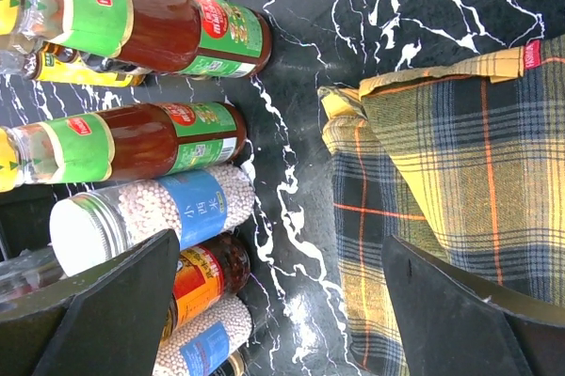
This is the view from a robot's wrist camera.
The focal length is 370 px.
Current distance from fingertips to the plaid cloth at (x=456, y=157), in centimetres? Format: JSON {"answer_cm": 11.1}
